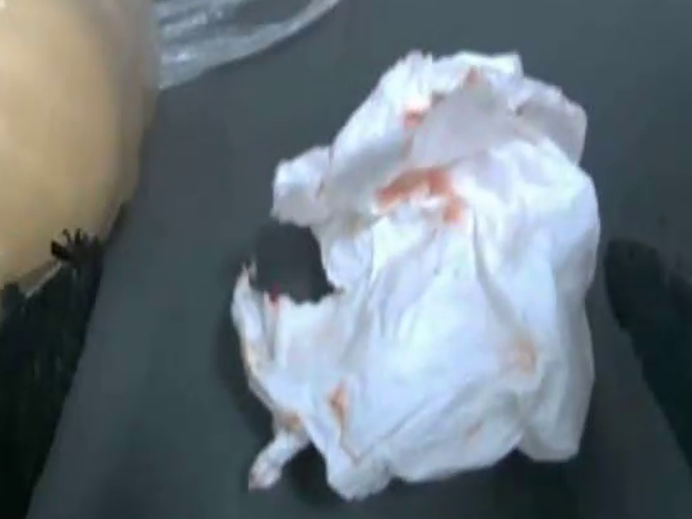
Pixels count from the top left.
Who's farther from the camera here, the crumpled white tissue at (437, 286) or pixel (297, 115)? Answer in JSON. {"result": "pixel (297, 115)"}
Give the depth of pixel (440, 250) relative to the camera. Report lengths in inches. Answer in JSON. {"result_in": 4.7}
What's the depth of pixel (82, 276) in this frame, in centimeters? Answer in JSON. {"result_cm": 11.6}
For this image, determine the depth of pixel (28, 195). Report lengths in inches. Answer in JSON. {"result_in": 4.7}
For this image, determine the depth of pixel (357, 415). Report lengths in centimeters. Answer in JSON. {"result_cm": 11.6}
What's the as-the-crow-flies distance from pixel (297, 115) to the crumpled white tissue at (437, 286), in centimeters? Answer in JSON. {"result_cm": 8.2}
